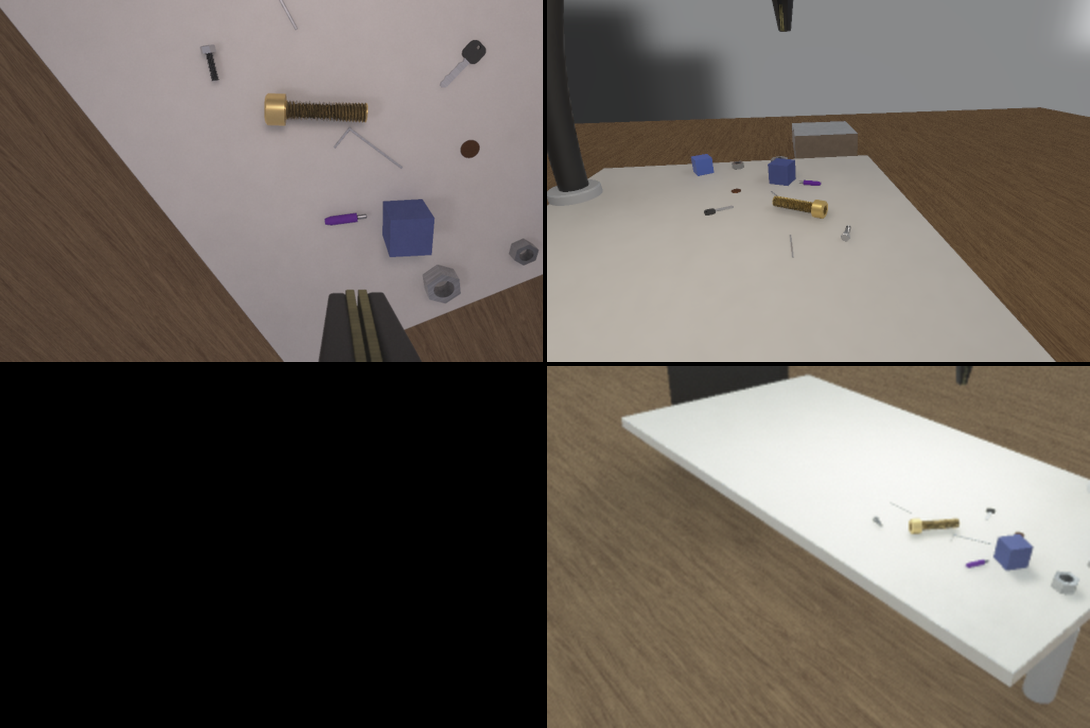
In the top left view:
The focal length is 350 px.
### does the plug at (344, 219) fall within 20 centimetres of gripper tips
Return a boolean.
false

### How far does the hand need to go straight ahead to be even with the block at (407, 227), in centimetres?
Close to 24.9 centimetres.

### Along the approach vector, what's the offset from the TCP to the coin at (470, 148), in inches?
It's 11.4 inches.

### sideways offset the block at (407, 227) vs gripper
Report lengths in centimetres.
About 8.7 centimetres right.

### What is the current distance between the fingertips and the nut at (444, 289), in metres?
It's 0.394 metres.

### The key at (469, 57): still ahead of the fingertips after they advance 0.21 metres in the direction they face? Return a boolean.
true

